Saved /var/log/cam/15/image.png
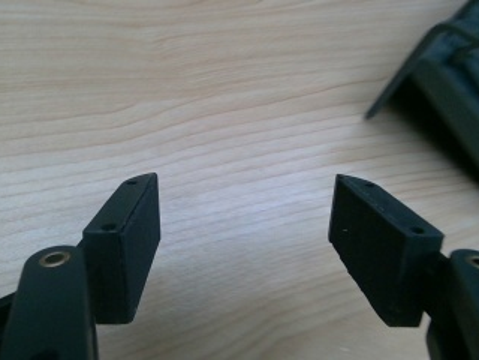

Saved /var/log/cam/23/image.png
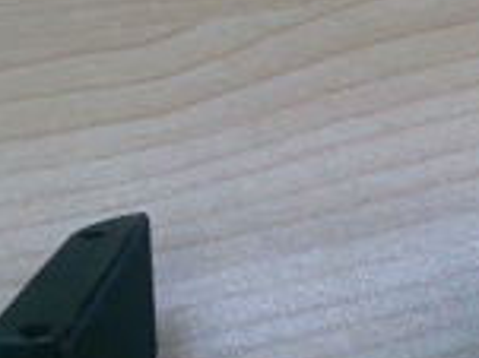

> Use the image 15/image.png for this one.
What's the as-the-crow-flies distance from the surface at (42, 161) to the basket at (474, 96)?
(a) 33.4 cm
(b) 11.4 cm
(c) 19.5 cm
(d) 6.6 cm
c
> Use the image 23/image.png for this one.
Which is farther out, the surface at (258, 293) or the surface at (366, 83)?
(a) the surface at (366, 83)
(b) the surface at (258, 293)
a
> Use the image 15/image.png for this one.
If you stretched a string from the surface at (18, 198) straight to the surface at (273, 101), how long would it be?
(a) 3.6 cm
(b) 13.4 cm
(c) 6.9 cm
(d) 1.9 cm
b
